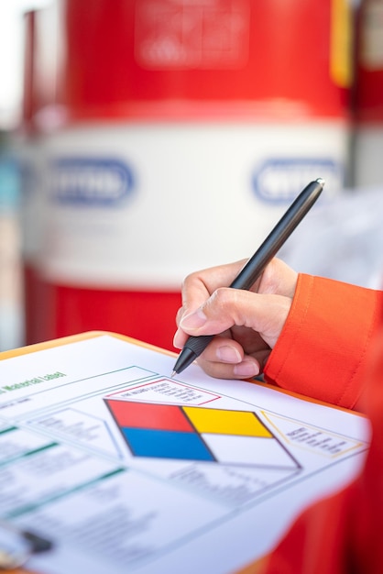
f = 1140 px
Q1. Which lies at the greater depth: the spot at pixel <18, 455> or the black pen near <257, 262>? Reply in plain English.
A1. The black pen near <257, 262> is deeper.

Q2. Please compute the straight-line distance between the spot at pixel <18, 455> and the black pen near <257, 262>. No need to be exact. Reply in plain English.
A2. It's about 20 centimeters.

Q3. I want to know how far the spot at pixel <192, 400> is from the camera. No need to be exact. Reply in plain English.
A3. It's about 54 centimeters away.

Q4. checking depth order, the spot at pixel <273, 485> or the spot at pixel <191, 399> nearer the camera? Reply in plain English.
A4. The spot at pixel <273, 485>, by the look of it.

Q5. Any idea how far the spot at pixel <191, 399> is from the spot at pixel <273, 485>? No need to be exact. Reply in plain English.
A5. They're about 9 centimeters apart.

